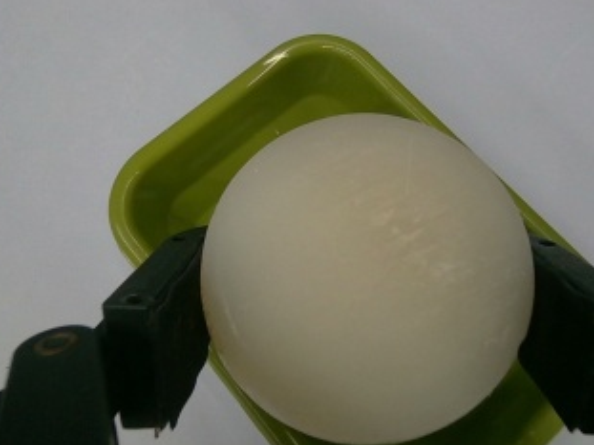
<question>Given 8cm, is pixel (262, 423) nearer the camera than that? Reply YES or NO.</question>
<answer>NO.</answer>
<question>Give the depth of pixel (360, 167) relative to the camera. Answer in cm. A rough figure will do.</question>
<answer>7cm.</answer>
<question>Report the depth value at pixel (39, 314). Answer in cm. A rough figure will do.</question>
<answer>15cm.</answer>
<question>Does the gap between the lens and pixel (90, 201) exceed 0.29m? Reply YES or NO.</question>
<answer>NO.</answer>
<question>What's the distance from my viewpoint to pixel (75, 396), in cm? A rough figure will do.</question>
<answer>5cm.</answer>
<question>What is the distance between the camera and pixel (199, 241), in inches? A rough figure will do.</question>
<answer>3in.</answer>
